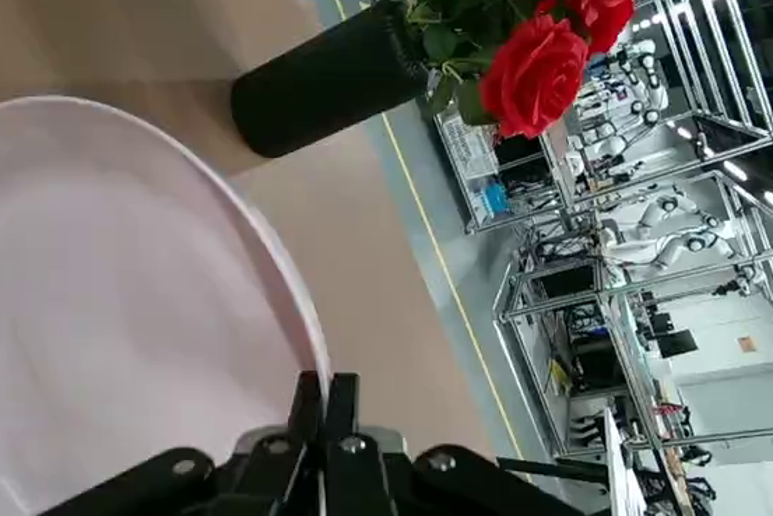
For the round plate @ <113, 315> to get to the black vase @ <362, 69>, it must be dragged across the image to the right.
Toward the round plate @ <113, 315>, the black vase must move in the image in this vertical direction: down.
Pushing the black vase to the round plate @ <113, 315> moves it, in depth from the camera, closer
